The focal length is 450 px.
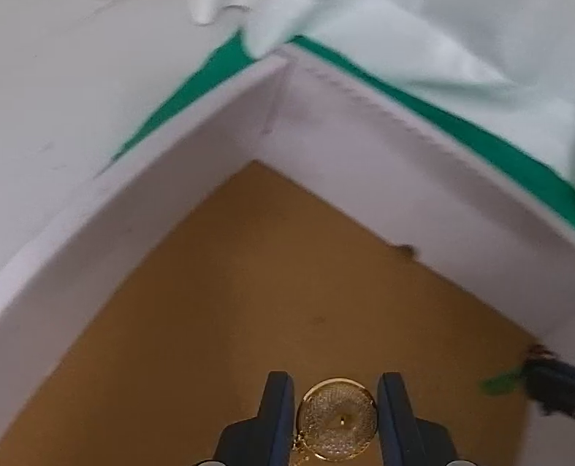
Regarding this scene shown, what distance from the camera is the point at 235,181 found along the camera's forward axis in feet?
1.09

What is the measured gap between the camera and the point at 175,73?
41.2cm

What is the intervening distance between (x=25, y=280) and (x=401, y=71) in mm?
429

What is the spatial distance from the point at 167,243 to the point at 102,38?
0.903ft

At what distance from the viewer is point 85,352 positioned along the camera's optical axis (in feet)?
0.74

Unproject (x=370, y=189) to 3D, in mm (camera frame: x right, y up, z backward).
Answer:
(60, 32, -324)

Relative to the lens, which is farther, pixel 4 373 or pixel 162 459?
pixel 162 459

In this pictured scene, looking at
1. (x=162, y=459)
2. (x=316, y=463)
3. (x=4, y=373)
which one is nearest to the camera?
(x=4, y=373)

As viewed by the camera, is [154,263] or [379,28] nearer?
[154,263]

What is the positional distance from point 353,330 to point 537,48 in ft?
1.20

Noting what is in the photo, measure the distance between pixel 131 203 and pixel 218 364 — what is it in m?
0.10

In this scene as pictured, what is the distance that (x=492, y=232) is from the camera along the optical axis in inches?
11.70

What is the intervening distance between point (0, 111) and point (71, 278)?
239 millimetres

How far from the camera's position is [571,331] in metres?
0.29

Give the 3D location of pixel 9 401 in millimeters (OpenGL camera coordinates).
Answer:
(-137, -77, -178)

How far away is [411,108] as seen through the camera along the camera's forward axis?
0.46 m

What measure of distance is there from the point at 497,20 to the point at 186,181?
1.197 feet

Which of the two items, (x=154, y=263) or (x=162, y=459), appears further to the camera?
(x=154, y=263)

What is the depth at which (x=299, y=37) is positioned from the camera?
46.8 cm

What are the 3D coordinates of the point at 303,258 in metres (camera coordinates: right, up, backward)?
(0.011, -0.017, -0.309)

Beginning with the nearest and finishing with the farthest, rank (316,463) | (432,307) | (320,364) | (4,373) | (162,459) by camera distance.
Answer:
(4,373)
(162,459)
(316,463)
(320,364)
(432,307)

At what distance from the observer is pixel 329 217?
338 millimetres

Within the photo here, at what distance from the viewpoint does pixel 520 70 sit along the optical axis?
42.6 centimetres
